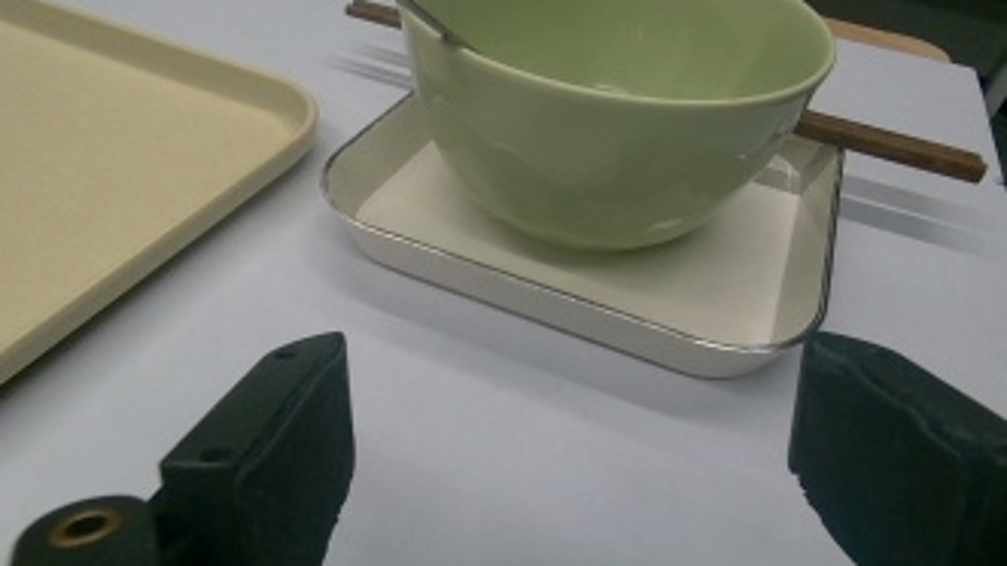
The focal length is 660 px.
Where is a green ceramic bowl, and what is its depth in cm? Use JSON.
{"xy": [619, 108], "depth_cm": 14.4}
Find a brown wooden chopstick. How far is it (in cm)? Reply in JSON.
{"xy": [886, 144], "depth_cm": 23.1}
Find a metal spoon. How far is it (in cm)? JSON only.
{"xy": [403, 4], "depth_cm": 15.9}
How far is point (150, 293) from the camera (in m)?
0.184
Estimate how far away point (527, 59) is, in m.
0.235
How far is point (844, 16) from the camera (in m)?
1.466
